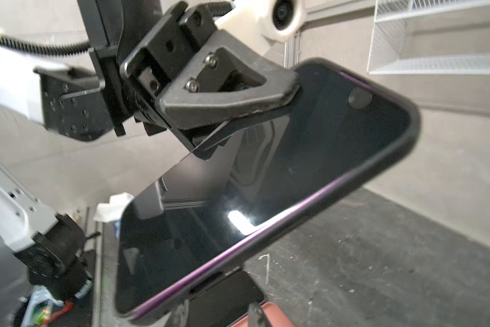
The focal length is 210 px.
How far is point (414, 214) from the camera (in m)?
0.494
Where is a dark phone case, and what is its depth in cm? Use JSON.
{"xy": [350, 181], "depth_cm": 7.4}
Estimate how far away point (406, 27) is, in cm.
43.9
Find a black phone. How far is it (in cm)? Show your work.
Position in the image: (287, 159)
Opposite edges: (118, 265), (385, 88)
Apparent size = √((385 − 118)² + (265 − 88)²) = 320 px
Physical size ≈ 15.2 cm
Distance = focal length × physical size ÷ apparent size = 210 × 15.2 ÷ 320 = 10.0 cm
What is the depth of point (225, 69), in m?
0.134
